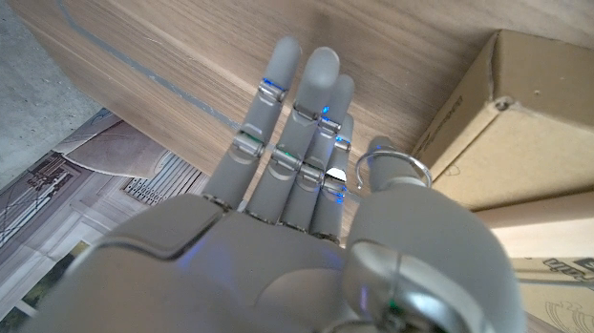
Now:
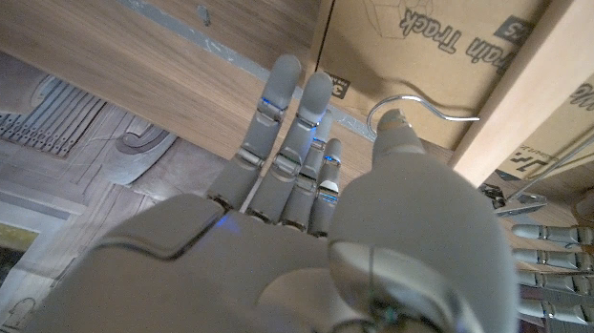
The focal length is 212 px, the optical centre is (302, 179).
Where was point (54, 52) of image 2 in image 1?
[180, 142]
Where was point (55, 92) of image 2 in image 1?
[171, 162]
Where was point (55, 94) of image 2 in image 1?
[170, 164]
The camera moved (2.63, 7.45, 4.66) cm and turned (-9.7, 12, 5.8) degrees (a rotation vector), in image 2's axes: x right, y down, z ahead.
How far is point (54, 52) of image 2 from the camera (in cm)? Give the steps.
Same point in image 1: (180, 142)
Lens distortion: small, but non-square pixels can throw off triangulation
Depth by eye ≈ 34.5 cm
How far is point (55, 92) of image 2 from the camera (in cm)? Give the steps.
Same point in image 1: (171, 162)
Lens distortion: small, but non-square pixels can throw off triangulation
Depth by eye ≈ 43.3 cm
